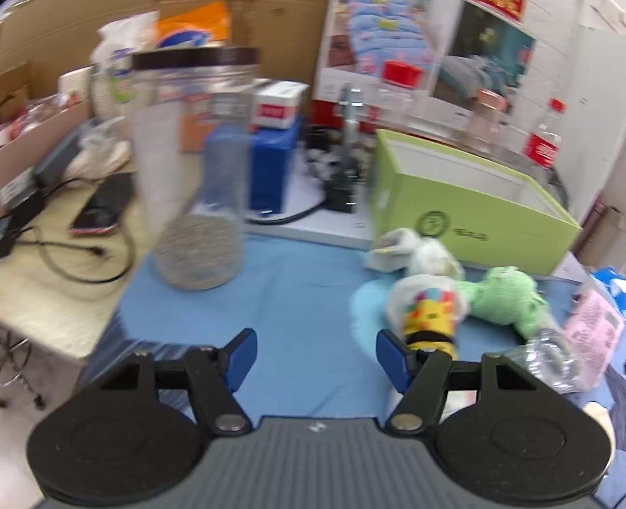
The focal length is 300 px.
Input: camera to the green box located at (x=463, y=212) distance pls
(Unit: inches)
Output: About 11.0 in
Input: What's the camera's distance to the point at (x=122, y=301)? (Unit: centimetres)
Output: About 22.6 cm
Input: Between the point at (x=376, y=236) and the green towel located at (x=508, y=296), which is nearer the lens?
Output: The green towel located at (x=508, y=296)
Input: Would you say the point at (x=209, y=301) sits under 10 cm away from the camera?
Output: No
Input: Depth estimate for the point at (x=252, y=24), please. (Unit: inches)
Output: About 15.8 in
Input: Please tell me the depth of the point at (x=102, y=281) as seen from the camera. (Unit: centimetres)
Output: About 23.6 cm
